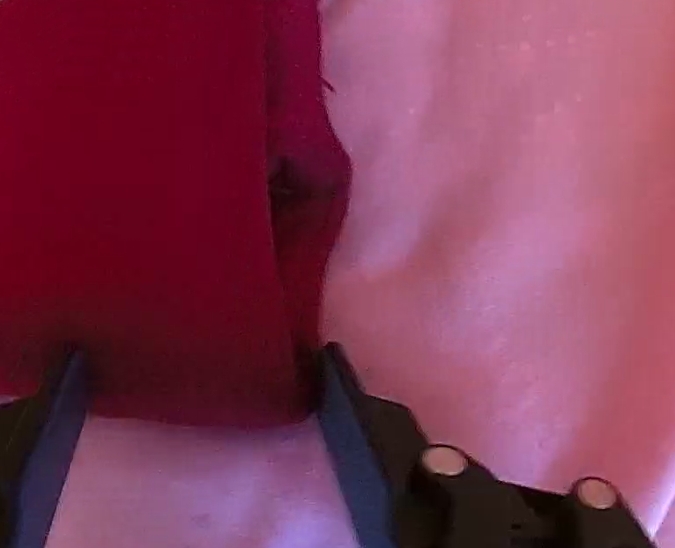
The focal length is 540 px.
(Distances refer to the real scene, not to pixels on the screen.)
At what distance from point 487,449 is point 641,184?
88 millimetres

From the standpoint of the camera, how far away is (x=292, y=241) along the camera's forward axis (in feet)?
0.517

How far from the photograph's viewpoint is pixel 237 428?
0.480ft

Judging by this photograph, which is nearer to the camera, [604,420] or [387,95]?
[604,420]

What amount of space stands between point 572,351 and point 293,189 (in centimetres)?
9.2

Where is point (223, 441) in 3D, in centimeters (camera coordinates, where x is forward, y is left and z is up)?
(14.7, 3.0, -4.8)

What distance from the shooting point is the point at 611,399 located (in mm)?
129

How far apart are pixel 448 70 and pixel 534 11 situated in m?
0.044

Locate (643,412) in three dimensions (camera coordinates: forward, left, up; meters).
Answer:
(0.125, -0.083, -0.037)

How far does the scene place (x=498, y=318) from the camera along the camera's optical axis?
0.471 feet

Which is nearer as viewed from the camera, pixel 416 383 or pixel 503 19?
pixel 416 383

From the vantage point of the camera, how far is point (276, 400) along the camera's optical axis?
0.436ft

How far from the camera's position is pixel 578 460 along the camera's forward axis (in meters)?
0.125

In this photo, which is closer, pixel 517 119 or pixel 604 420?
pixel 604 420

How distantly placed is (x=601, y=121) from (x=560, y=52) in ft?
0.099

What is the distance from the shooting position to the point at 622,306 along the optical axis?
137 mm

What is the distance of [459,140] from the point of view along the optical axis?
0.541 feet

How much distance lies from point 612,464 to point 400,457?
73 millimetres

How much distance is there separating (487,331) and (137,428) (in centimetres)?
10.6

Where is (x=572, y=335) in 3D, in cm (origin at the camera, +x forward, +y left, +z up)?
(13.7, -6.4, -1.7)

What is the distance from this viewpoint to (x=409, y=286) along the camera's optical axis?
15.3 centimetres
